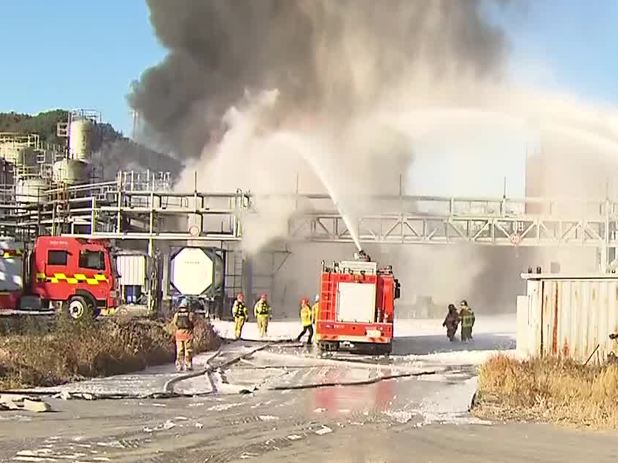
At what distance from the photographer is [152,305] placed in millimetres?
40747

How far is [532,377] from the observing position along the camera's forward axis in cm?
2073

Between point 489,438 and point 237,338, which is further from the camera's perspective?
point 237,338

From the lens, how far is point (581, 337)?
26398 mm

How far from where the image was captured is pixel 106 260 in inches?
1564

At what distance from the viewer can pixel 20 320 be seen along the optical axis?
29.0 metres

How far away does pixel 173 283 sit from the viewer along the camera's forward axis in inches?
1819

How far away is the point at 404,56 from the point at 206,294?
640 inches

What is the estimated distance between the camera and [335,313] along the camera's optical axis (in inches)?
1240

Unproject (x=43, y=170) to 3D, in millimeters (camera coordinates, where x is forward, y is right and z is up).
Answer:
(36083, -9045, 2104)

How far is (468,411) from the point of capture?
58.0ft

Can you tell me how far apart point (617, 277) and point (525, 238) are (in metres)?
23.0

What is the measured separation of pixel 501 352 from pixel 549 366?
24.4 feet

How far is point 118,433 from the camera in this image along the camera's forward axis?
1342 centimetres

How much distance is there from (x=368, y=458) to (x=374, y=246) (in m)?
45.5

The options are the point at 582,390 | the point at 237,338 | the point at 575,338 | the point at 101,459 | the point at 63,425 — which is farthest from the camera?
the point at 237,338

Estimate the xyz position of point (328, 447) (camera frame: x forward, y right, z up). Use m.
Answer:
(12.85, 0.26, -2.74)

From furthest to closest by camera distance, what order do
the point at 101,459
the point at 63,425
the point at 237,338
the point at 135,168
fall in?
the point at 135,168 → the point at 237,338 → the point at 63,425 → the point at 101,459

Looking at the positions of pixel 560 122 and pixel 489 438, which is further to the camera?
pixel 560 122

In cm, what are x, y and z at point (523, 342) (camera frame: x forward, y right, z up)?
(2769, 595, -310)

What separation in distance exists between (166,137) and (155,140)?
121 centimetres

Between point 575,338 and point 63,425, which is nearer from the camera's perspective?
point 63,425

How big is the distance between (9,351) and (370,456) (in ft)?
34.5
